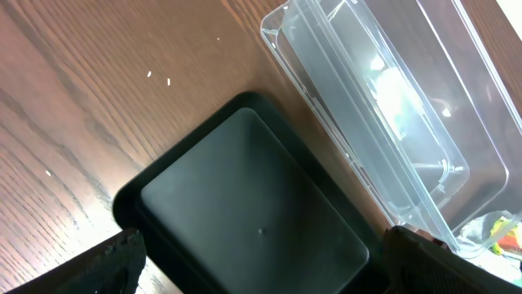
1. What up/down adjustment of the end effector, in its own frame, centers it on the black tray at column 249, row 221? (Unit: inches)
Go 5.4 inches down.
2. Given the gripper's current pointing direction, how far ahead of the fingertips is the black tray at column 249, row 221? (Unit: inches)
That'd be 6.4 inches.
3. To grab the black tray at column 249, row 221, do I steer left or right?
From what I can see, left.
